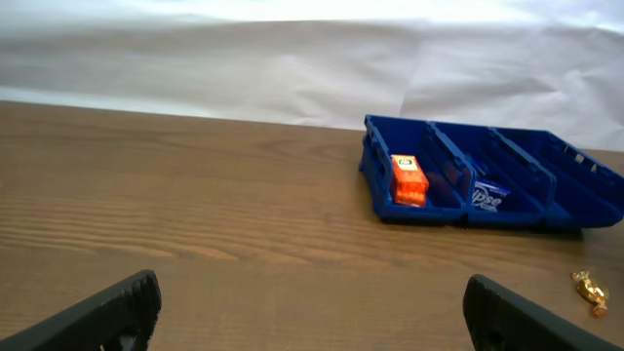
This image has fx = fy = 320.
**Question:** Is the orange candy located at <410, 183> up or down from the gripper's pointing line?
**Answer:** Down.

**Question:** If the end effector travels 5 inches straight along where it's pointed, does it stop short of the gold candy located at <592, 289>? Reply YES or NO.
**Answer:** YES.

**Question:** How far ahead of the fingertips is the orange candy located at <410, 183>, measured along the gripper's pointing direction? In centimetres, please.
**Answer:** About 29.2 centimetres.

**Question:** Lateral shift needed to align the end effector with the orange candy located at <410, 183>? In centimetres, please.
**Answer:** 11.6 centimetres to the right.

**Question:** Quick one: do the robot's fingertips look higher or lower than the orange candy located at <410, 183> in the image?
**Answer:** Lower.

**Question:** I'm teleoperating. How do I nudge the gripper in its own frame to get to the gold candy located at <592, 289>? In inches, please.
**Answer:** 11.1 inches to the right, 6.7 inches down and 7.2 inches forward.

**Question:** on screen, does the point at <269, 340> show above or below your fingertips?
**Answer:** Below.

